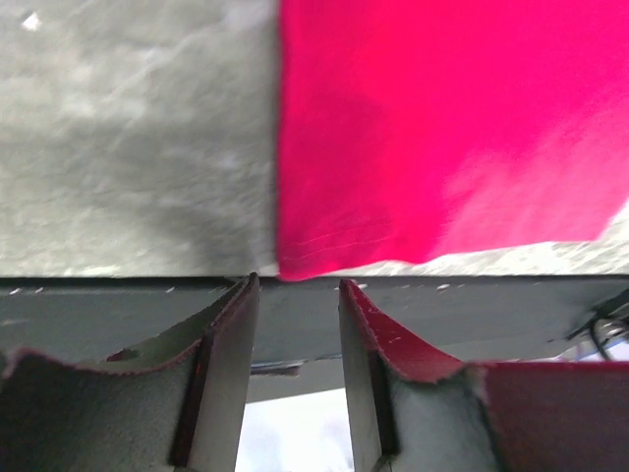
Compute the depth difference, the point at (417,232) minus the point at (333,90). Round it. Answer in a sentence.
Taking the point at (333,90) as the reference, the point at (417,232) is farther away by 6cm.
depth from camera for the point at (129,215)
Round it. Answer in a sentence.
In camera coordinates, the point at (129,215) has a depth of 11cm.
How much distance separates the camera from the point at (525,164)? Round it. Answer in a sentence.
The range from the camera to the point at (525,164) is 15cm.
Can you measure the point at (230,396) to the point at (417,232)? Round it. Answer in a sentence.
A string stretched from the point at (230,396) to the point at (417,232) would measure 10cm.
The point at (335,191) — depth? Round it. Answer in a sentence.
The camera sees the point at (335,191) at a depth of 13cm.
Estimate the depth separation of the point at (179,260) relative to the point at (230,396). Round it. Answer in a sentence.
Along the optical axis, the point at (179,260) is offset behind the point at (230,396) by 3cm.
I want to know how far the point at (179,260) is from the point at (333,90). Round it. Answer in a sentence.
The Euclidean distance from the point at (179,260) to the point at (333,90) measures 8cm.
